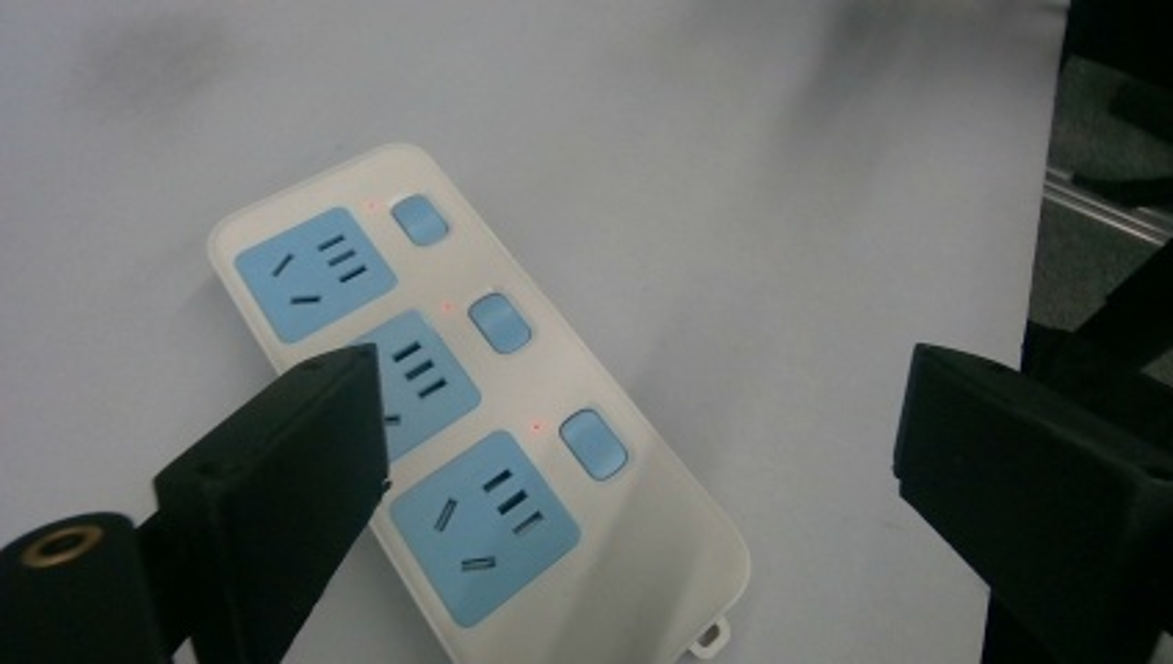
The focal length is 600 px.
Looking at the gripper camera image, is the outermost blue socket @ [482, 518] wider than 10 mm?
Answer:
Yes.
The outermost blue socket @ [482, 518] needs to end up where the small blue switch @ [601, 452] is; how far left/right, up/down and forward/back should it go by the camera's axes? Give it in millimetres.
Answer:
Right: 28 mm / up: 14 mm / forward: 10 mm.
